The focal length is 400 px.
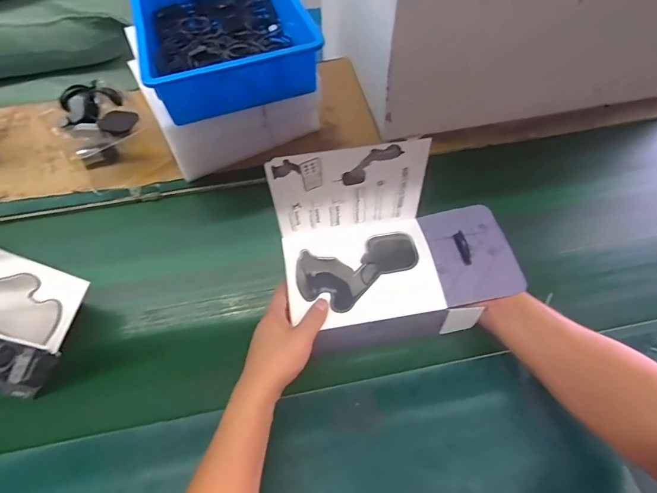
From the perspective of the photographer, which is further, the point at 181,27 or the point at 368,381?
the point at 181,27

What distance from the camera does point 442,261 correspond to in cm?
52.6

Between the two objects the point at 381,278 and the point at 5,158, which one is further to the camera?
the point at 5,158

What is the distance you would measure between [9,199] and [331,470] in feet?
2.435

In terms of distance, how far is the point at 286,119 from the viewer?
0.741 m

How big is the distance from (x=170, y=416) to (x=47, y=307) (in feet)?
0.711

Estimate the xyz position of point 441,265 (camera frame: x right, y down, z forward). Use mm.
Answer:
(148, 25, 522)

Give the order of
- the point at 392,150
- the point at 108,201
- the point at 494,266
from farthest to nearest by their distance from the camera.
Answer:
1. the point at 108,201
2. the point at 494,266
3. the point at 392,150

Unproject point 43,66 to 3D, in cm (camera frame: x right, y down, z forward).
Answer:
(-104.4, -66.1, 146.1)

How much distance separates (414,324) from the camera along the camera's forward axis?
550mm

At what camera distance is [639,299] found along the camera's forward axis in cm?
62.9

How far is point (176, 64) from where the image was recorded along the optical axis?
2.257 feet

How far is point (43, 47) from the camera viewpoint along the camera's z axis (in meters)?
1.398

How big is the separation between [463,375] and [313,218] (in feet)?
0.947

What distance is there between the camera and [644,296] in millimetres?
630

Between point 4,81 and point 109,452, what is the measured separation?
1.622 m

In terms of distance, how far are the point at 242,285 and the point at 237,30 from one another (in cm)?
48.3

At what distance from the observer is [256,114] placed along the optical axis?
2.350 ft

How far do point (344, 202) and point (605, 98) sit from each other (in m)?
0.792

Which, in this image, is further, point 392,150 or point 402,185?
point 402,185

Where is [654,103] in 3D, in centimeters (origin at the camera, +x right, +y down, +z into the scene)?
(65.9, -29.0, 80.6)

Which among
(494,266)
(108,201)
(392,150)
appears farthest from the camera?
(108,201)
